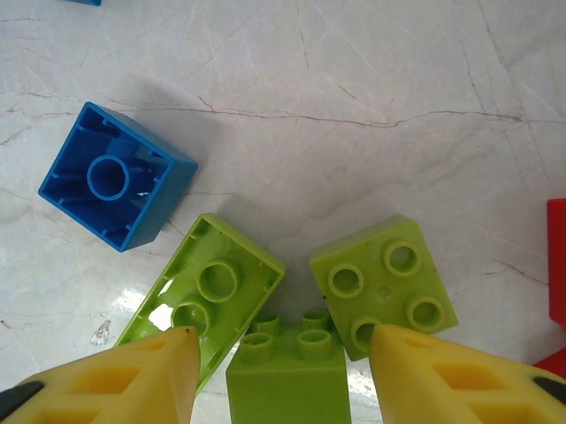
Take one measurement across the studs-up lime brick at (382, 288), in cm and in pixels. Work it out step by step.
Actual size: about 3.2 cm
Opposite edges: (329, 311), (436, 266)
Size in pixels = sqrt((436 - 329)^2 + (311 - 266)^2) = 116 px
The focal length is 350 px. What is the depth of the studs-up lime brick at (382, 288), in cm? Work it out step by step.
Distance = focal length * actual size / size in pixels = 350 * 3.2 / 116 = 9.7 cm
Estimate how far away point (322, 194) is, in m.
0.12
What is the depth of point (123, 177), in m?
0.11
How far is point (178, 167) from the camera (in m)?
0.10
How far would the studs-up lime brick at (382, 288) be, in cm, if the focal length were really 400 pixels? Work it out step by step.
Distance = focal length * actual size / size in pixels = 400 * 3.2 / 116 = 11.0 cm
